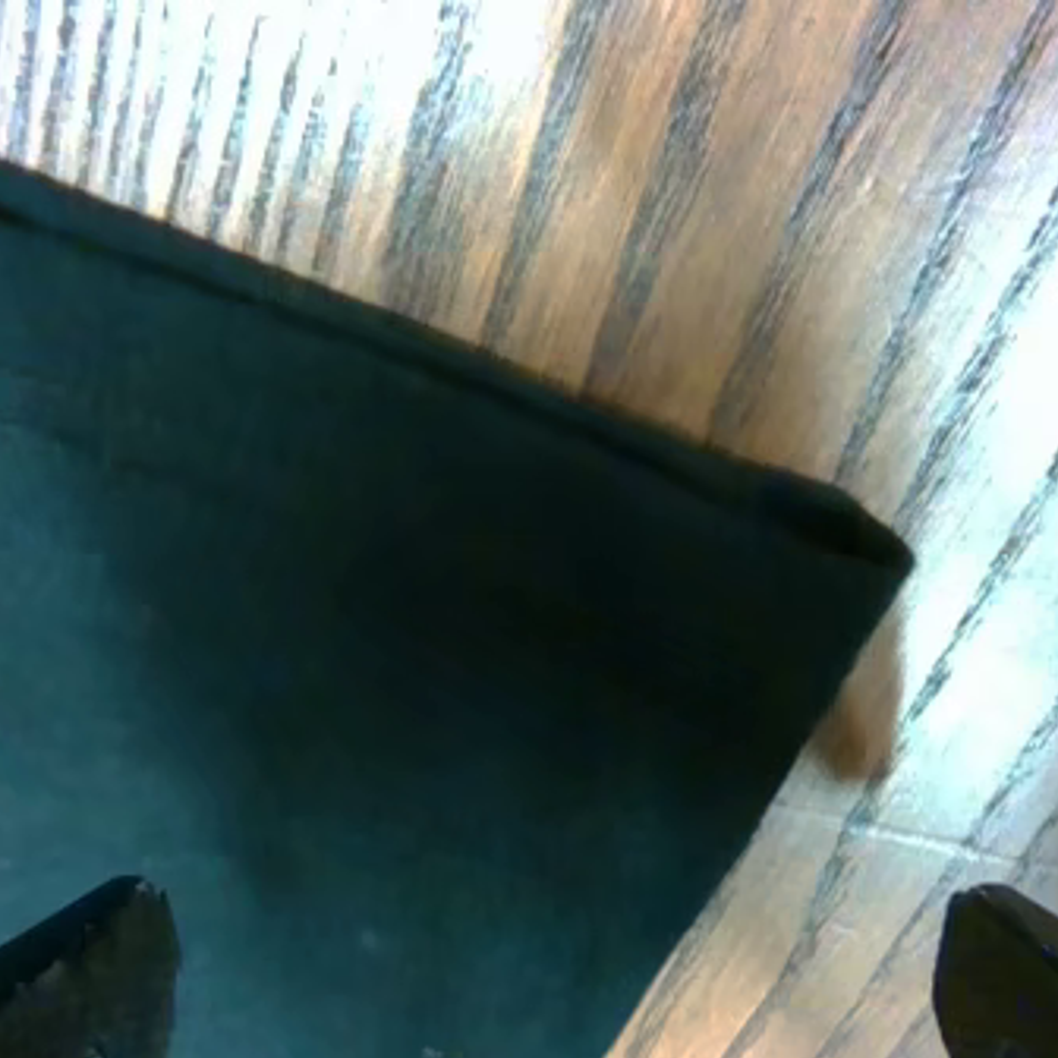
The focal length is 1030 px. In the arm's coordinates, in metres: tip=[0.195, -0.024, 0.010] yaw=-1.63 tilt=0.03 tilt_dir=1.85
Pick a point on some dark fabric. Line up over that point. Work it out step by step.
Dark fabric: pixel (99, 568)
Spot straight below the gripper: (560, 800)
Gap right in the image ≈ -0.048 m
Gap up in the image ≈ 0.026 m
Image right, in the arm's axes = (cos(yaw), sin(yaw)) = (cos(-1.63), sin(-1.63)) = (-0.059, -0.998)
Image up, in the arm's axes = (-sin(yaw), cos(yaw)) = (0.998, -0.059)
Move = gap right × image right + gap up × image up = -0.048 × (-0.059, -0.998) + 0.026 × (0.998, -0.059) = (0.029, 0.046) m
Goal = tip + move = (0.195, -0.024) + (0.029, 0.046) = (0.224, 0.022) m
Length of the move = √(0.029² + 0.046²) = 0.054 m
Lined up before moving (within 0.02 m)? 0.054 ≥ 0.02, so no
